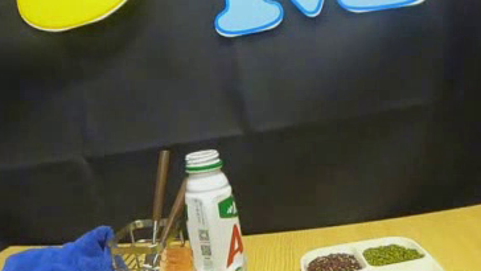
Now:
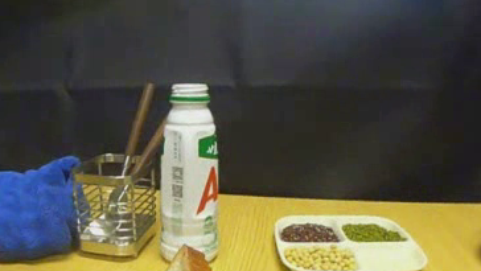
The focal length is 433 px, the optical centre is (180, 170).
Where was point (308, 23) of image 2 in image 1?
[302, 60]
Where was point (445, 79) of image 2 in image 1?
[440, 92]
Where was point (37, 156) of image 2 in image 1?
[71, 229]
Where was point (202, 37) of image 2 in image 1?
[204, 91]
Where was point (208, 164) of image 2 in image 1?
[229, 223]
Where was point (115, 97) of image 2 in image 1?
[132, 159]
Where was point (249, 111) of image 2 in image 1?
[259, 156]
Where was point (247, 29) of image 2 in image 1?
[245, 76]
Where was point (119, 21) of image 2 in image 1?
[122, 84]
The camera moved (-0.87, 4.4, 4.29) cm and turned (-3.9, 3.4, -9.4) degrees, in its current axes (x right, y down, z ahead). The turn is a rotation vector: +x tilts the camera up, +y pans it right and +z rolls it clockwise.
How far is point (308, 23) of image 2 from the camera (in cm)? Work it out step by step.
Same point in image 1: (302, 60)
Lens distortion: too large to triangulate
Depth ≈ 59.5 cm
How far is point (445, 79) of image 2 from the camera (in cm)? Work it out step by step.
Same point in image 1: (440, 92)
Lens distortion: too large to triangulate
Depth ≈ 57.1 cm
